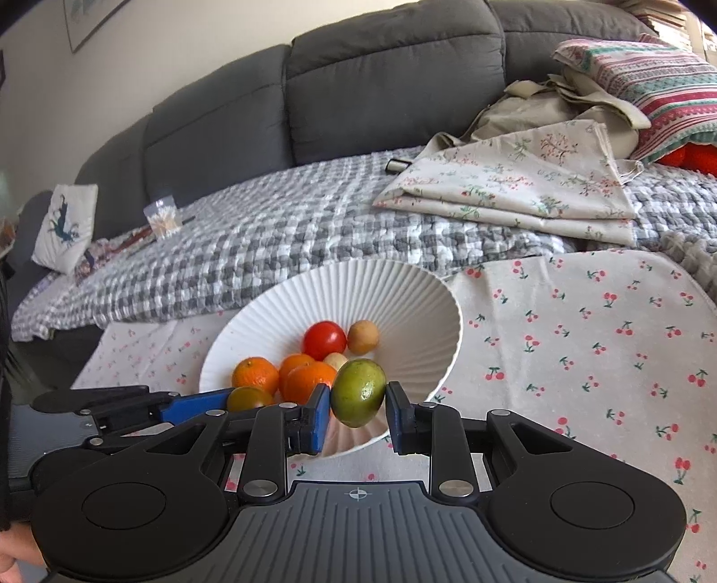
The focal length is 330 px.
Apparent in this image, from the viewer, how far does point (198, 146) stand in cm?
85.5

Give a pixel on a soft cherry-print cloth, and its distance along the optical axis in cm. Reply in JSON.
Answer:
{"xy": [583, 341], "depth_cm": 21.7}

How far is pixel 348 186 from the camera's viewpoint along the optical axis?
1.718 feet

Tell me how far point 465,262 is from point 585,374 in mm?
163

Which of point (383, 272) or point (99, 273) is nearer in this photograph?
point (383, 272)

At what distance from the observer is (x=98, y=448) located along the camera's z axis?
11.1 centimetres

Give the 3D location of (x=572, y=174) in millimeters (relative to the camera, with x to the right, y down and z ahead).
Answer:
(273, -174, 340)

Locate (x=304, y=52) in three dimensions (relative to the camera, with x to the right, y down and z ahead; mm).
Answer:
(-157, -734, 735)

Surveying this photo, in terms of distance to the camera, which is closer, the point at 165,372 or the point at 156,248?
the point at 165,372

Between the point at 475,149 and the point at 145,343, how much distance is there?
0.573m

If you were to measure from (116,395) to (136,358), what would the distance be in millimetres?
271

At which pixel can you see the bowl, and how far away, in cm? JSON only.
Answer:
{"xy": [417, 310], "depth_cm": 27.1}

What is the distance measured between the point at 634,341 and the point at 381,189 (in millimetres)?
376

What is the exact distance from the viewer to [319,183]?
23.55 inches

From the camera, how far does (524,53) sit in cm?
55.5

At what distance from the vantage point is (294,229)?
41.4 centimetres

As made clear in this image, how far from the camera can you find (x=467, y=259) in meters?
0.319

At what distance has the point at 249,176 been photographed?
0.844 meters

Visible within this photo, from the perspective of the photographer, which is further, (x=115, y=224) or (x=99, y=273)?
(x=115, y=224)
